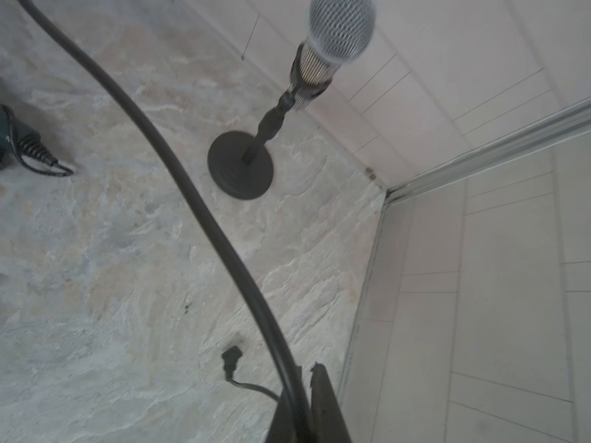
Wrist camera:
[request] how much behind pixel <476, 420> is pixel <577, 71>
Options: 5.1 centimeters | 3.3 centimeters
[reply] 5.1 centimeters
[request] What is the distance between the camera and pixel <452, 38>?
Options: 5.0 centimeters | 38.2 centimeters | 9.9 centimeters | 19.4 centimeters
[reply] 38.2 centimeters
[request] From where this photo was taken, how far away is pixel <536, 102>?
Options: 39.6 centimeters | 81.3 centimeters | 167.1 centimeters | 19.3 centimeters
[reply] 39.6 centimeters
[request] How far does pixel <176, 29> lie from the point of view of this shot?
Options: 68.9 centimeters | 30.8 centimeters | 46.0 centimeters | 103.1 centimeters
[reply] 46.0 centimeters
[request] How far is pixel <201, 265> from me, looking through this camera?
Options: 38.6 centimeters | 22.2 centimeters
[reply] 38.6 centimeters
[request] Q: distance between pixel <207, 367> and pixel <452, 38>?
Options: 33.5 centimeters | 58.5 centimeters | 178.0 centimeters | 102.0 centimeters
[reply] 58.5 centimeters
